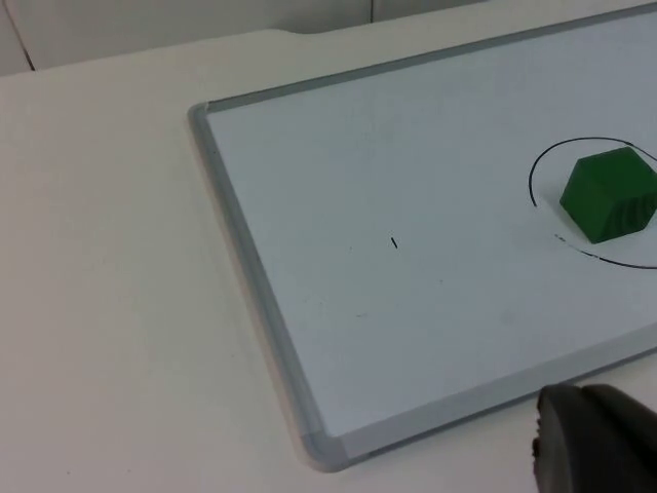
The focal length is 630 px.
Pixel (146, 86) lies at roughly 657 mm from the camera.
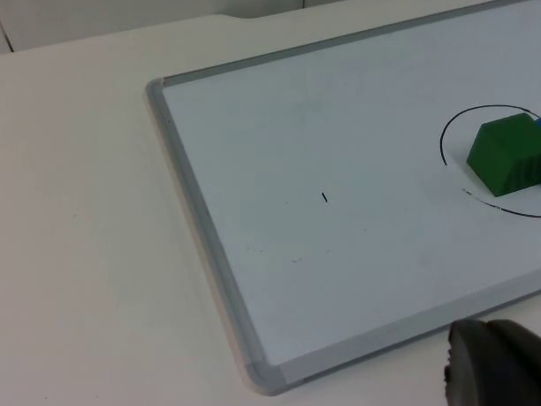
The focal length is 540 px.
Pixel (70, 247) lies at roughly 476 mm from the camera.
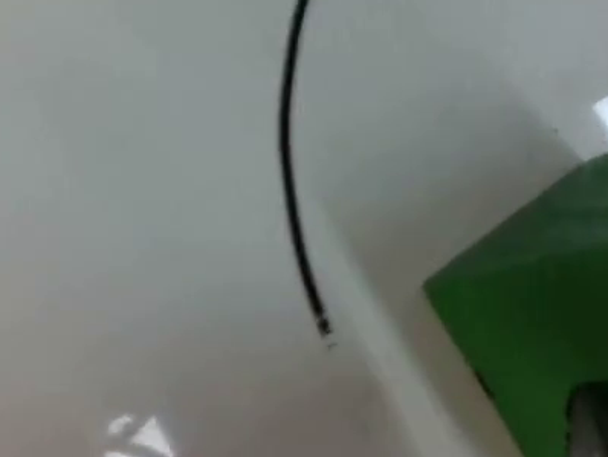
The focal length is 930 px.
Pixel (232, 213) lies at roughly 155 mm from the camera.
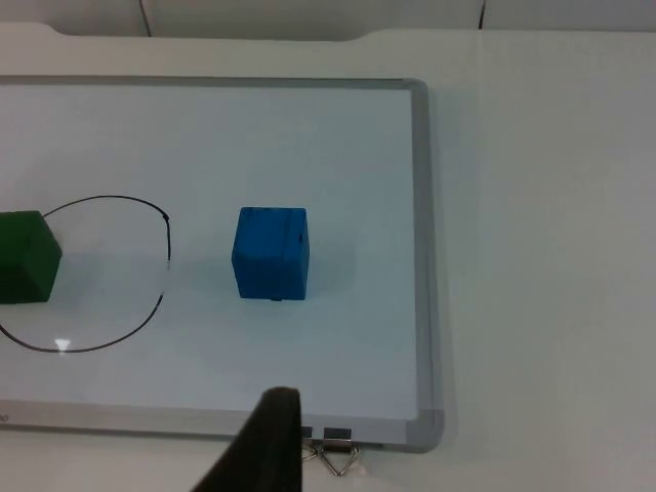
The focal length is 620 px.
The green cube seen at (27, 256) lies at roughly 442 mm from the camera.
